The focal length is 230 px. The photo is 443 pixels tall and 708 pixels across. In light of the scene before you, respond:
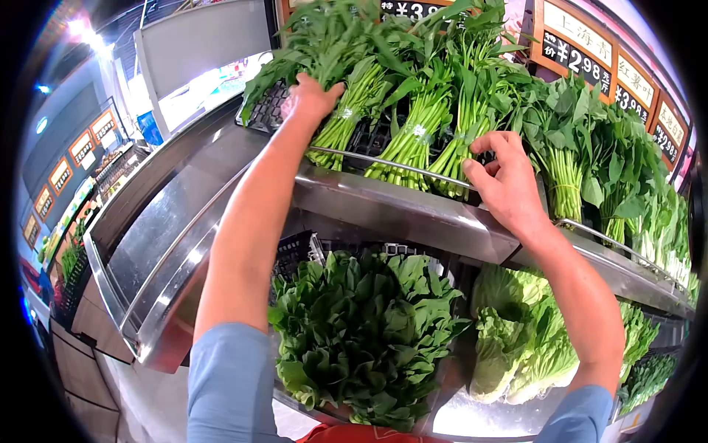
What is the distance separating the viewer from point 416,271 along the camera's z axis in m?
0.48

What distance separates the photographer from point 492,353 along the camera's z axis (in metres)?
0.35

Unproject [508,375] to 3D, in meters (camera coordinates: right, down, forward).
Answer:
(0.313, 0.326, 0.326)

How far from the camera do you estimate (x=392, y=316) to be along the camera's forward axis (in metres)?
0.41

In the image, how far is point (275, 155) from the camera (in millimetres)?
239

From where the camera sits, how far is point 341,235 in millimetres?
721

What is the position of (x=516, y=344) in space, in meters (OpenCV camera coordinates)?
(0.304, 0.239, 0.322)

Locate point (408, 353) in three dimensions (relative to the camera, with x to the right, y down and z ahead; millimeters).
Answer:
(83, 238, 359)

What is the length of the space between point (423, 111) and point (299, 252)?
434mm

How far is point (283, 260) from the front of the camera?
0.55 m

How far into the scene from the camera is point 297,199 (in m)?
0.38

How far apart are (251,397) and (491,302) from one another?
1.692ft

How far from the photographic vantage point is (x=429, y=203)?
281 millimetres

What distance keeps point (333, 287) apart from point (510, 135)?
0.44 metres

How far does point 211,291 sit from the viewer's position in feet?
0.53

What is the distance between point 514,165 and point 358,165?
25.1 cm

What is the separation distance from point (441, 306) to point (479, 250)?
19.9 centimetres
